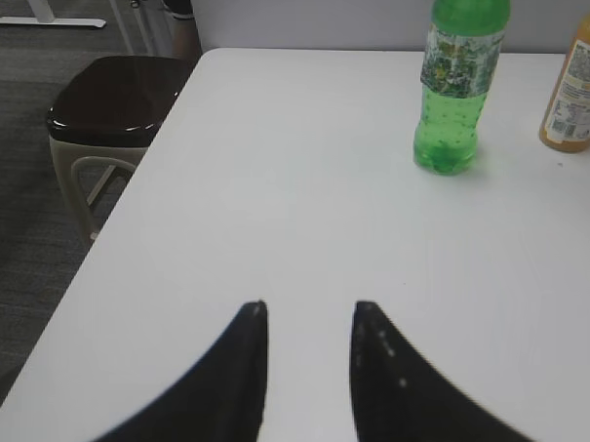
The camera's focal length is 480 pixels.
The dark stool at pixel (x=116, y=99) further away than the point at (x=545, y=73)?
Yes
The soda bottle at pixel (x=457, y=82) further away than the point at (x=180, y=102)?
No
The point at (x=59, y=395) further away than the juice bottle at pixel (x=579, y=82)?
No
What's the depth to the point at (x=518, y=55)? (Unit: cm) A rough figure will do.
Approximately 61 cm
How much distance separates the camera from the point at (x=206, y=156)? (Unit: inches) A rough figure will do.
Approximately 20 in
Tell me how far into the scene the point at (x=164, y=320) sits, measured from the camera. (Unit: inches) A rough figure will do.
Approximately 15 in
